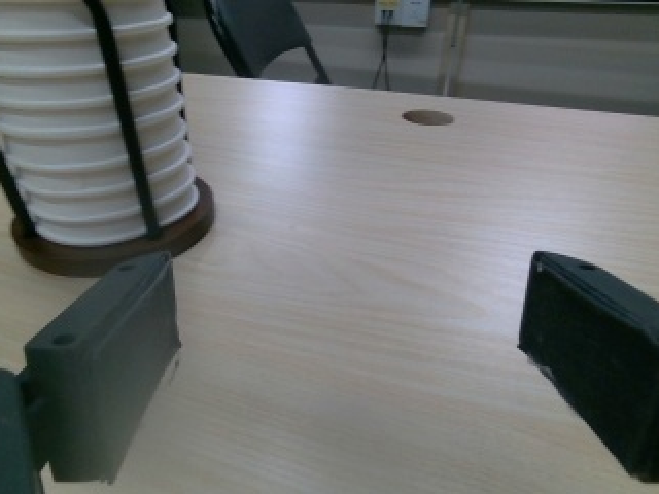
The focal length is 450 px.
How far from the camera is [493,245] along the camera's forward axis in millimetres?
245

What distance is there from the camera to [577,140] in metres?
0.386

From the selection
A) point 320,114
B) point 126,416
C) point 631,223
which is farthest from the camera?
point 320,114

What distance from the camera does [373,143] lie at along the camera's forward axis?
1.214 ft

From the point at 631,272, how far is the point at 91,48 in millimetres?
264

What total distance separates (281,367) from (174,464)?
0.162ft

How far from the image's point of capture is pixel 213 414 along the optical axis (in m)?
0.151

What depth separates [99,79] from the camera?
0.576 feet

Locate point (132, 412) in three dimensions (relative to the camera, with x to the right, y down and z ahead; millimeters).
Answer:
(-35, 29, 77)

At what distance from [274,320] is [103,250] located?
0.301 feet

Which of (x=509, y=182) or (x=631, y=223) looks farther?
(x=509, y=182)

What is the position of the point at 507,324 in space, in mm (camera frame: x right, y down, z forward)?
(75, 33, 193)

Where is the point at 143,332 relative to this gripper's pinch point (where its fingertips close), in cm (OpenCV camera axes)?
(-3.8, 0.9, -3.1)

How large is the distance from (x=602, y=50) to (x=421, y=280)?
1.524 metres

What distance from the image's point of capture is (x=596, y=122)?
430 millimetres

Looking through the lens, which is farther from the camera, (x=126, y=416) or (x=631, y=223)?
(x=631, y=223)

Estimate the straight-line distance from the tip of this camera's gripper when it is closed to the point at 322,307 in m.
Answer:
0.088

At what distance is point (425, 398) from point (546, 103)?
1590mm

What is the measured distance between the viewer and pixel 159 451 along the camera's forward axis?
0.138 m

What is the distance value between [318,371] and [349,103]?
0.355 metres

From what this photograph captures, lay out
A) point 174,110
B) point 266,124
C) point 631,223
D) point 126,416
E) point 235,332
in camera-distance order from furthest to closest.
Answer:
point 266,124 > point 631,223 > point 174,110 > point 235,332 > point 126,416

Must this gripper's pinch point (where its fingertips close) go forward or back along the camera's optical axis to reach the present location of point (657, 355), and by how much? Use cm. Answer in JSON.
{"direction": "back", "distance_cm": 4.6}

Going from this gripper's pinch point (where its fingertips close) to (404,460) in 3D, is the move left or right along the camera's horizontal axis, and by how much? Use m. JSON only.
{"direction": "right", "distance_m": 0.019}

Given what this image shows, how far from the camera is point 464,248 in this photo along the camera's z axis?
0.241 metres

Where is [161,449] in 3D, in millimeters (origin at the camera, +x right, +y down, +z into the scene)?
(-53, 64, 139)

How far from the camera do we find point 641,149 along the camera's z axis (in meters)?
0.373
